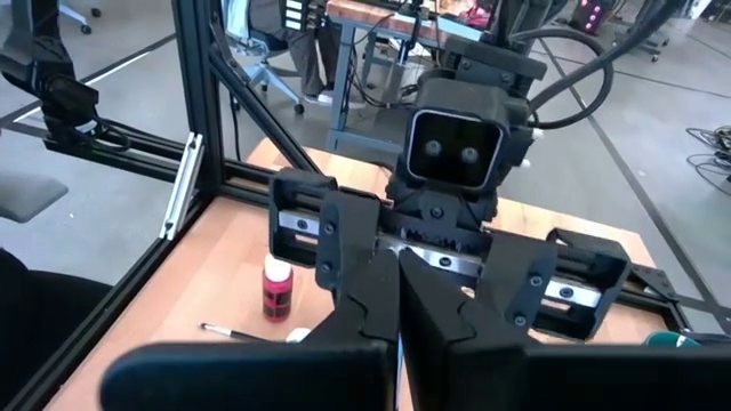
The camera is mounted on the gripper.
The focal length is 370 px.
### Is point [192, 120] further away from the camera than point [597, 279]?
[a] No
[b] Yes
[b]

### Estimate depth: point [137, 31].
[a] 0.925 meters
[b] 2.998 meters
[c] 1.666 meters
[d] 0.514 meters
[b]

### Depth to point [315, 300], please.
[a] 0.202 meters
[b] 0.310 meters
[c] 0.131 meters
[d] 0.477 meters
[d]

